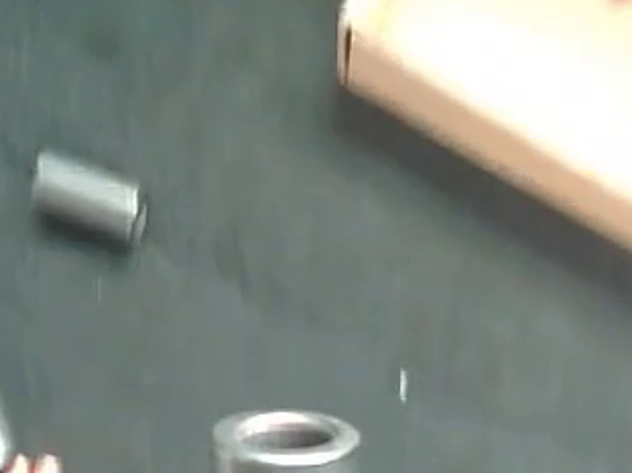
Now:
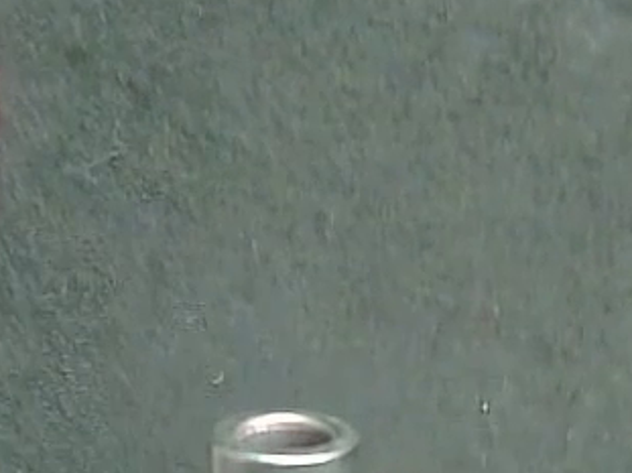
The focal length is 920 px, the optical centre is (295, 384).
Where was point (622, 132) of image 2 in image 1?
out of view
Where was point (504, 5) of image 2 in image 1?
[449, 449]
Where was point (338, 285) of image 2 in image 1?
out of view
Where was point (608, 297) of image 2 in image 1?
out of view
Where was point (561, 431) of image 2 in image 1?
out of view
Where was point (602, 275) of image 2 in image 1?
out of view
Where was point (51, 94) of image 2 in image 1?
out of view
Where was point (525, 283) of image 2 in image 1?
out of view
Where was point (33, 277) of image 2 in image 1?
out of view
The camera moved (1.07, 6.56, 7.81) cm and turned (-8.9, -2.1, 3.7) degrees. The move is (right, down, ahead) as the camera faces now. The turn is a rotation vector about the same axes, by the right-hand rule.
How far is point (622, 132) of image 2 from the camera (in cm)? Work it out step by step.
Match in image 1: out of view, so can't triangulate
Depth by eye ≈ 23.5 cm
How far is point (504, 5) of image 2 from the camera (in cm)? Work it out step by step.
Match in image 1: (449, 449)
Lens distortion: small
Without the rotation = (449, 449) rotated by (8.9, 2.1, -3.7) degrees = (484, 295)
Parallax in y = 295 − 5 = 290 px
Pixels from centre = 295 − 384 = -89 px
Depth = (focal length × move down − pixels from centre × move ahead) / parallax = (920 × 6.56 − (-89) × 7.81) / 290 = (6035.2 − (-695.09)) / 290 = 6730.29 / 290 = 23.2 cm
